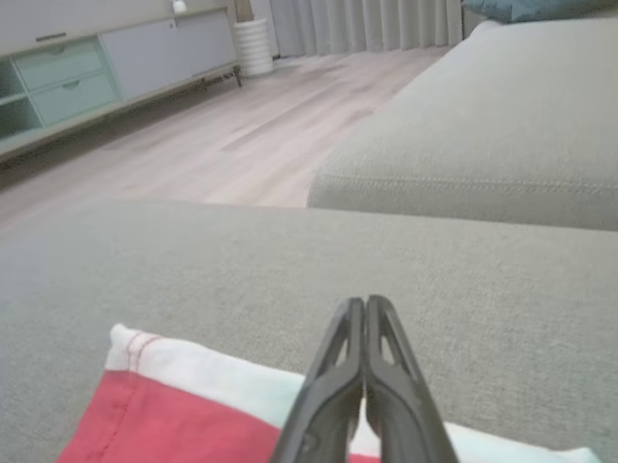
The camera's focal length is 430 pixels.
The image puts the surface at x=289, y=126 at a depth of 209 cm.
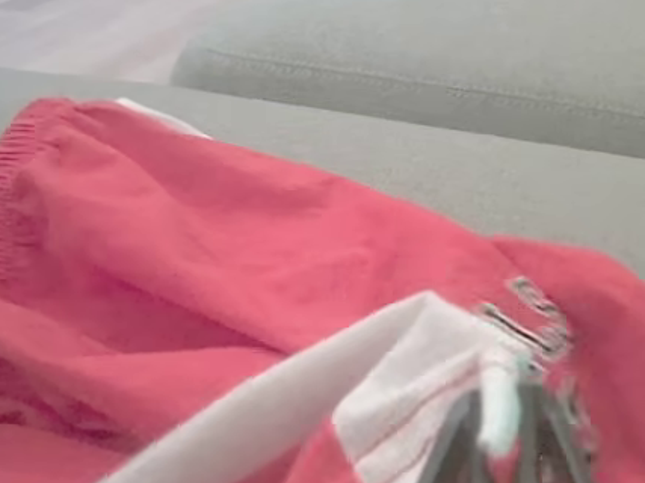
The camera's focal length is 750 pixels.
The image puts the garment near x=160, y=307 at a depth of 24 cm.
